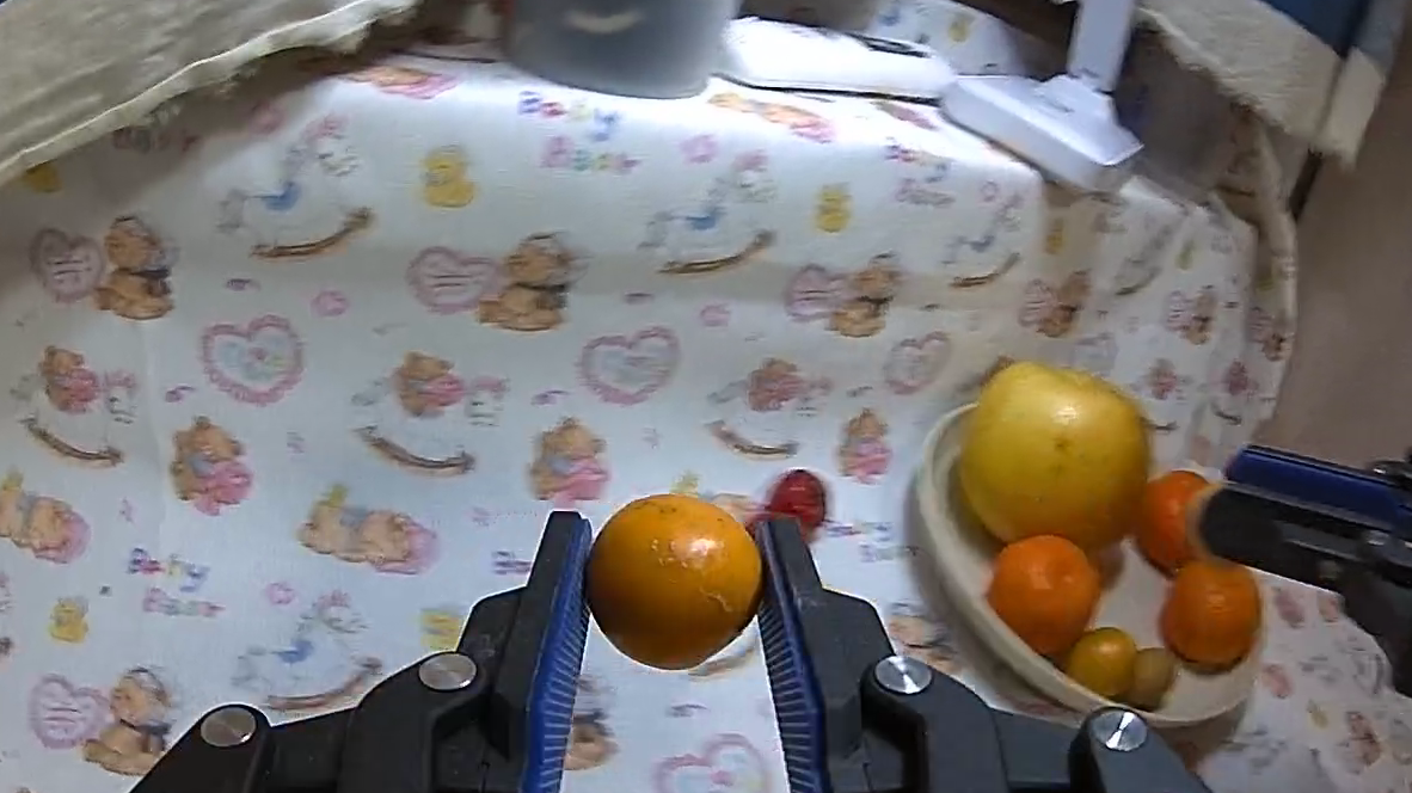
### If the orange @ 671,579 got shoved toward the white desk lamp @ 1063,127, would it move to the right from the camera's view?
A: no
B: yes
B

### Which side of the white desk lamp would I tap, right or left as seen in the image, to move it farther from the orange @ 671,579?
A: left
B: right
A

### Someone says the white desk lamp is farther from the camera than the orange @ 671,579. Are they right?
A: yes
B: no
A

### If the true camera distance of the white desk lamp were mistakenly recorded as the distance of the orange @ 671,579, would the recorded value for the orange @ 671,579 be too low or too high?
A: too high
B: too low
A

